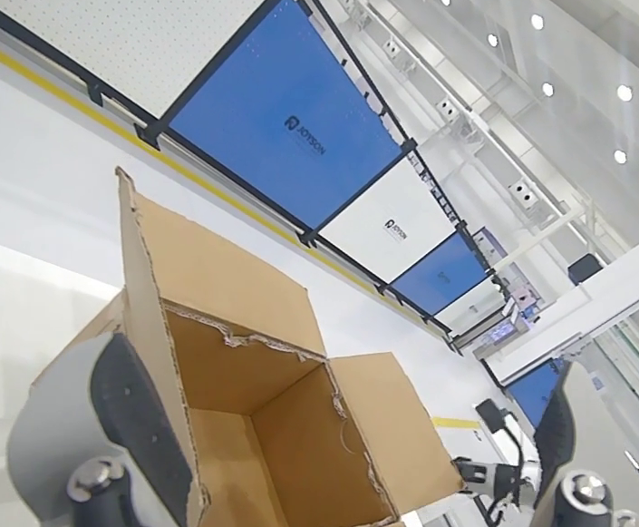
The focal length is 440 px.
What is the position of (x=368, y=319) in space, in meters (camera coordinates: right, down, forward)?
(0.409, 0.461, 3.556)

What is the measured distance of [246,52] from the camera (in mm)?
2429

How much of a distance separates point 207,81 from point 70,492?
262.8 cm

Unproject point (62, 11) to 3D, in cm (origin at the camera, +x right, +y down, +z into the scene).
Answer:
(-109.9, -107.1, 205.8)

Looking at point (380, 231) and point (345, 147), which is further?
point (380, 231)

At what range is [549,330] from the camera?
16.889 ft

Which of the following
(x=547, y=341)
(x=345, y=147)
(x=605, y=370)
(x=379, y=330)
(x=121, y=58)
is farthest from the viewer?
(x=605, y=370)

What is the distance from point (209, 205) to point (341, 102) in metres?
1.007

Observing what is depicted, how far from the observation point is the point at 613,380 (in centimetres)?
606.9

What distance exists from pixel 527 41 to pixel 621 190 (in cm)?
244.5

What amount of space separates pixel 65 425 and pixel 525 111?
781.2 cm

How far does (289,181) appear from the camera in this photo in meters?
3.086

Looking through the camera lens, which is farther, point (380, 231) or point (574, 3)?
point (574, 3)

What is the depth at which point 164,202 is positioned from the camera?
2262mm

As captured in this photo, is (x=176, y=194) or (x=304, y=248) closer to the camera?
(x=176, y=194)

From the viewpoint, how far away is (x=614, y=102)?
221.26 inches

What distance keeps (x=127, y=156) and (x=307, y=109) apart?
106.8 cm

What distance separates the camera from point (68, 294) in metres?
0.540

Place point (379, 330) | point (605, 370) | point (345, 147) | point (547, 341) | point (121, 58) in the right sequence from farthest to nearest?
point (605, 370) → point (547, 341) → point (379, 330) → point (345, 147) → point (121, 58)

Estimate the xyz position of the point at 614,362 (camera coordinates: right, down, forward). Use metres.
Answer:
(4.479, 1.453, 6.120)

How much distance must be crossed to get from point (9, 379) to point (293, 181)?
2.767 m

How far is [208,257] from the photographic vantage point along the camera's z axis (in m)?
0.509

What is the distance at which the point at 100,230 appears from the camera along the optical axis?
1.748 m
